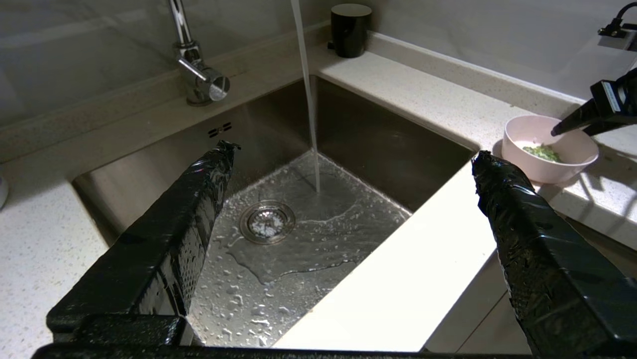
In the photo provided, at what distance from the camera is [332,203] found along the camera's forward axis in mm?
717

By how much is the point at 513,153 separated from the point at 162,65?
0.605m

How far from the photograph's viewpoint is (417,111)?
595 millimetres

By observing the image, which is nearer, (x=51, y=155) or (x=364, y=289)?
(x=364, y=289)

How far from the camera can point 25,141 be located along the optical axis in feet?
1.650

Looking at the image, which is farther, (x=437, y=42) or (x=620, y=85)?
(x=437, y=42)

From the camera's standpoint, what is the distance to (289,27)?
0.749 meters

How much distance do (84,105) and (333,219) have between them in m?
0.487

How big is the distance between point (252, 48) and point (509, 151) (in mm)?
539

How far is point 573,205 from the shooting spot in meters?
0.456

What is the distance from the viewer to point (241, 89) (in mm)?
660

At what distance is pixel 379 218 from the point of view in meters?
0.685

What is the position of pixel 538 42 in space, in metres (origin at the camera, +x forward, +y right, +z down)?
(0.549, 0.370, -0.245)

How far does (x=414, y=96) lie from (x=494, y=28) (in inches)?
7.03

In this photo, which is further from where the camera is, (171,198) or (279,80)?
(279,80)

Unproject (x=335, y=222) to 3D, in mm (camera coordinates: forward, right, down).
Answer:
(681, 32, 73)

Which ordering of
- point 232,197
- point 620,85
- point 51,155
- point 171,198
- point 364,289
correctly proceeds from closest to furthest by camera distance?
point 171,198
point 364,289
point 620,85
point 51,155
point 232,197

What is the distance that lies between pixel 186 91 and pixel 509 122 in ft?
1.791

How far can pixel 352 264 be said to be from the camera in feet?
2.005

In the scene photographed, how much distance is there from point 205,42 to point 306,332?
566 millimetres

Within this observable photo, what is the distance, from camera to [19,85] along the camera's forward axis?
474 mm

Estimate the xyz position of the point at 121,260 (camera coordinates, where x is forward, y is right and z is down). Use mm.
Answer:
(76, -46, 17)

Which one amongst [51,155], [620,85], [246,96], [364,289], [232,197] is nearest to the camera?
[364,289]
